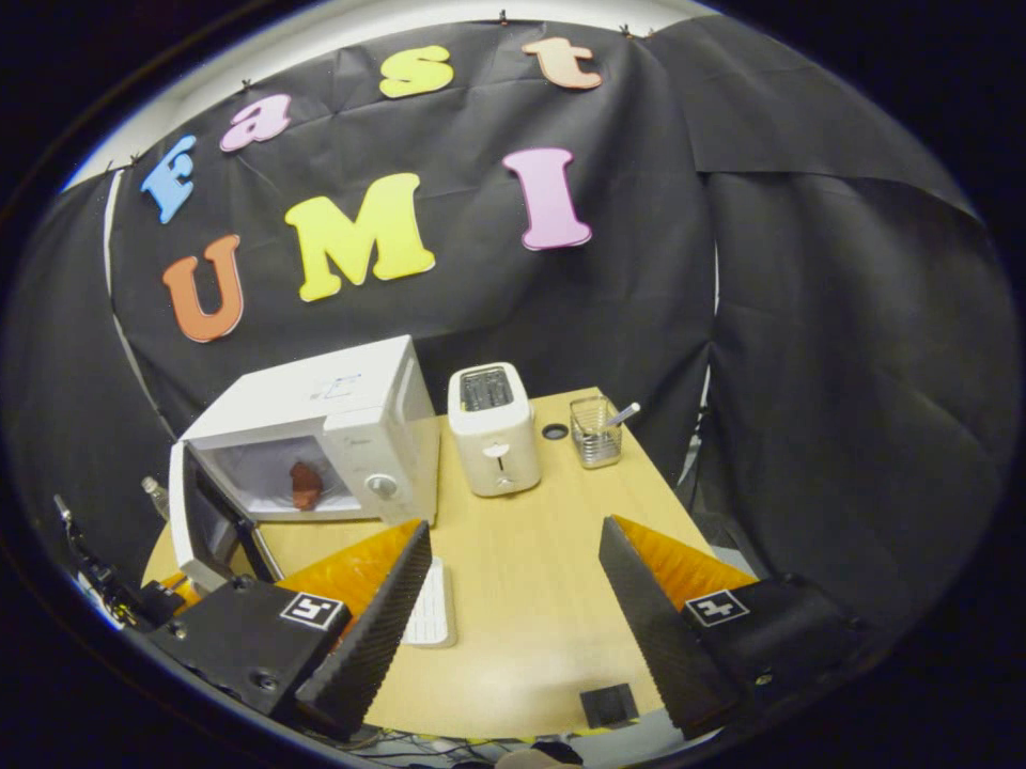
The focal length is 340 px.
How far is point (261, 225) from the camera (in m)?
0.624
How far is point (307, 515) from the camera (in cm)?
50.6
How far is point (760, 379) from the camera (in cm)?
72.1
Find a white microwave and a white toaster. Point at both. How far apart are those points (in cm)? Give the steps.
White microwave: pixel (329, 414), depth ≈ 39.5 cm
White toaster: pixel (491, 414), depth ≈ 50.6 cm
Difference across the image ≈ 20.4 cm
Depth difference = 50.6 − 39.5 = 11.1 cm
Total distance = √(difference across the image² + depth difference²) = √(20.4² + 11.1²) = 23.2 cm
